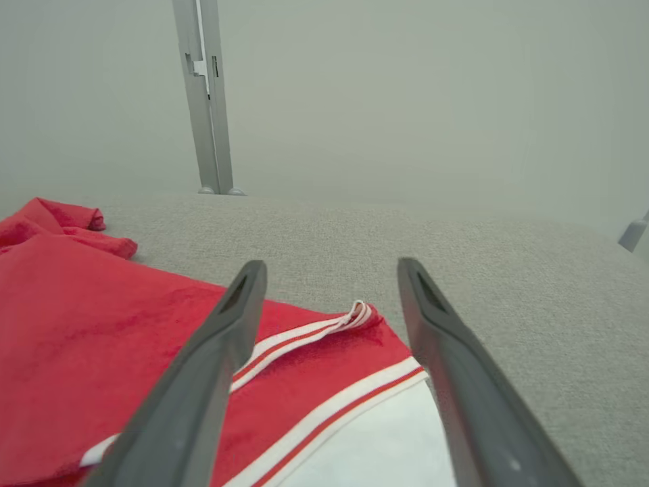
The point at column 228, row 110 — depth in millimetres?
about 654 mm

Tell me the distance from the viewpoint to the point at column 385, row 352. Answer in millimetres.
about 217 mm

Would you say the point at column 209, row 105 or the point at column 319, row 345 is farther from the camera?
the point at column 209, row 105

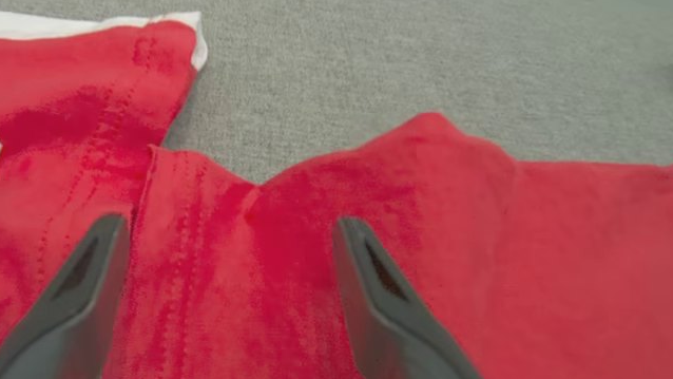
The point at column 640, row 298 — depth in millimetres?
about 165 mm

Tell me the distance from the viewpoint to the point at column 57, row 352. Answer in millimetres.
about 67 mm

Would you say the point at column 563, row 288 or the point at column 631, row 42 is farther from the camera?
the point at column 631, row 42

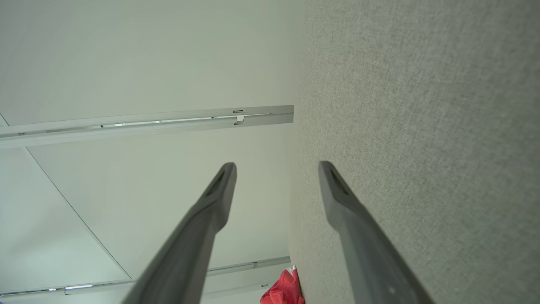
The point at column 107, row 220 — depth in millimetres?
about 882 mm

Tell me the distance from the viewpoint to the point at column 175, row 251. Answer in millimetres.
about 63 mm

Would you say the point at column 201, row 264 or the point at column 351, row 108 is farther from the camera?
the point at column 351, row 108

